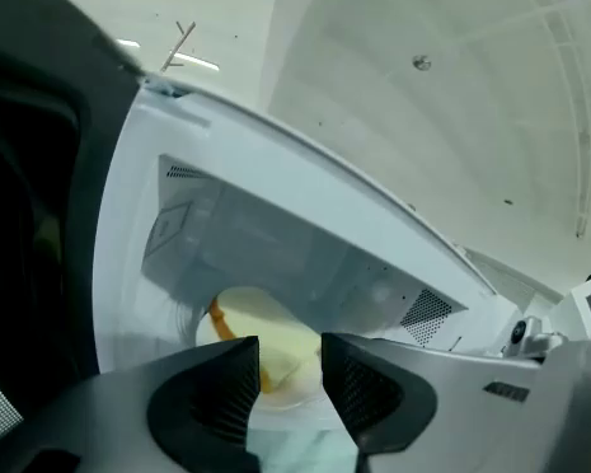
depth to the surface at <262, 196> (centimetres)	8.6
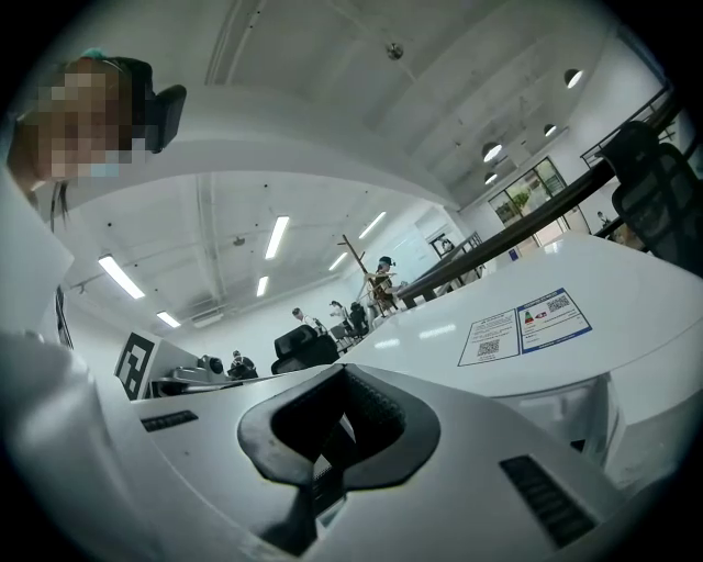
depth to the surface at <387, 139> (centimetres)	249.4
